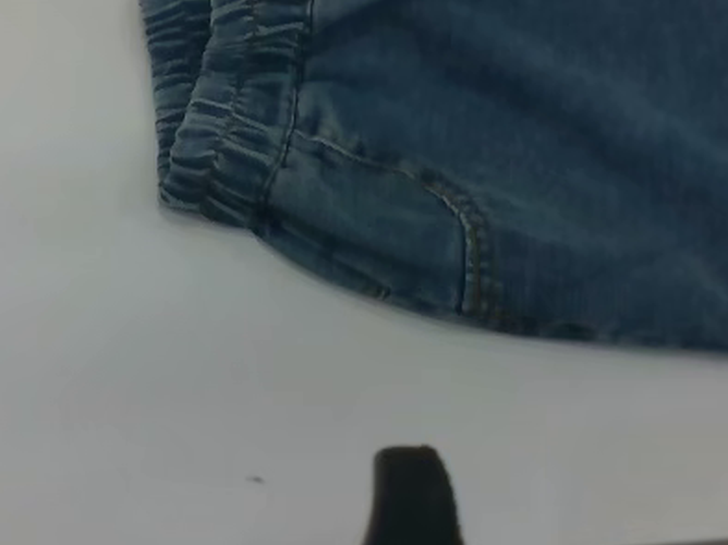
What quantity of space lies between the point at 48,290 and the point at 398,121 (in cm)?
15.6

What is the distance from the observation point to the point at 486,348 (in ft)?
1.444

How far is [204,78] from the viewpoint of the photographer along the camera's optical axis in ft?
1.525

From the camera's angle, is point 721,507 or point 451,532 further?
point 721,507

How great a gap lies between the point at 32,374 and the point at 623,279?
0.229m

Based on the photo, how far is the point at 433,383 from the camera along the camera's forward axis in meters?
0.430

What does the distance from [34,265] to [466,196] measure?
0.174 m

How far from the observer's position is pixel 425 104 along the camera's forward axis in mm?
464

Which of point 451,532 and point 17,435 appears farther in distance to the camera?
point 17,435

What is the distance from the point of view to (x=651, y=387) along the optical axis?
437mm

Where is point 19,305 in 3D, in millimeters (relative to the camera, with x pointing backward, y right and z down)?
(-435, -135, 13)

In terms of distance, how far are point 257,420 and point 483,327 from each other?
3.74 inches

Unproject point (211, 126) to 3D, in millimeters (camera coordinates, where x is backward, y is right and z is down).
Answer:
(-458, -62, -60)

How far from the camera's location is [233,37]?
468mm

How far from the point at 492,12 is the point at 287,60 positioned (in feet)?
0.291

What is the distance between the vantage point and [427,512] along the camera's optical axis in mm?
110

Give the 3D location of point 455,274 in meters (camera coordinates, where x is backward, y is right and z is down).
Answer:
(-0.442, 0.035, 0.001)

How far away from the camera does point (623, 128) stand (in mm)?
470

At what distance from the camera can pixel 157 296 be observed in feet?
1.449

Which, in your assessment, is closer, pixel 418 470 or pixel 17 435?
pixel 418 470

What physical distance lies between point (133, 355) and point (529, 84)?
0.639 ft
